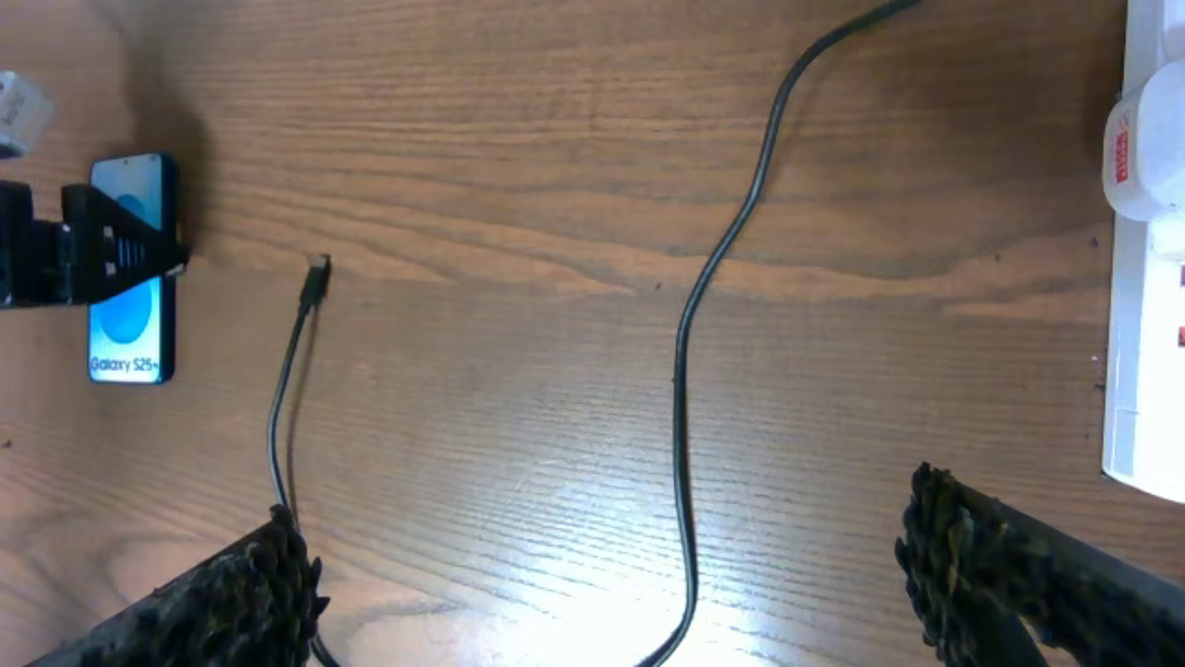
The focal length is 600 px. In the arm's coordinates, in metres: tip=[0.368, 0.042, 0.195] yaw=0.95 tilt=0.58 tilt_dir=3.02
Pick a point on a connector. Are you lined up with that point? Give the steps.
Connector: pixel (315, 289)
Going straight down, the gripper lands at: (716, 433)
Gap right in the picture ≈ -0.234 m
Gap up in the picture ≈ 0.078 m
Picture right, in the arm's axes = (cos(yaw), sin(yaw)) = (cos(0.95), sin(0.95)) = (0.582, 0.813)
Picture up, in the arm's axes = (-sin(yaw), cos(yaw)) = (-0.813, 0.582)
Move = gap right × picture right + gap up × picture up = -0.234 × (0.582, 0.813) + 0.078 × (-0.813, 0.582) = (-0.200, -0.145) m
Goal = tip + move = (0.368, 0.042) + (-0.200, -0.145) = (0.168, -0.103) m
Length of the move = √((-0.200)² + (-0.145)²) = 0.247 m
Lined up (within 0.02 m)? 0.247 ≥ 0.02, so no
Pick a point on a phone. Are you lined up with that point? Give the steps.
Phone: pixel (134, 317)
Going straight down, the gripper lands at: (716, 433)
Gap right in the picture ≈ -0.382 m
Gap up in the picture ≈ 0.065 m
Picture right, in the arm's axes = (cos(yaw), sin(yaw)) = (cos(0.95), sin(0.95)) = (0.582, 0.813)
Picture up, in the arm's axes = (-sin(yaw), cos(yaw)) = (-0.813, 0.582)
Move = gap right × picture right + gap up × picture up = -0.382 × (0.582, 0.813) + 0.065 × (-0.813, 0.582) = (-0.275, -0.273) m
Goal = tip + move = (0.368, 0.042) + (-0.275, -0.273) = (0.093, -0.231) m
Length of the move = √((-0.275)² + (-0.273)²) = 0.387 m
Lined up (within 0.02 m)? 0.387 ≥ 0.02, so no
